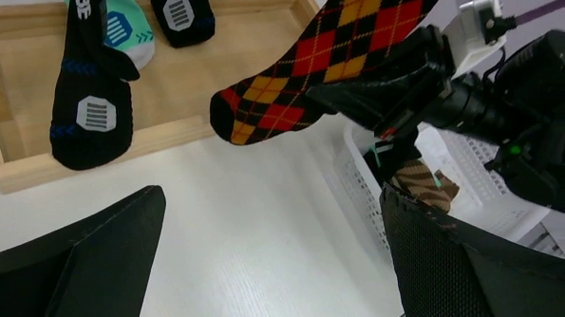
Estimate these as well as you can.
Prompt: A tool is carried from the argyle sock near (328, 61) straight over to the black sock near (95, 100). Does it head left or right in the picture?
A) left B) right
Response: A

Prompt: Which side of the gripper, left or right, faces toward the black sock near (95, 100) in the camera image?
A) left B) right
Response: A

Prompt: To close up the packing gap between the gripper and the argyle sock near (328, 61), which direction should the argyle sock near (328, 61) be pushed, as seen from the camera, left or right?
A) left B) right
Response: A

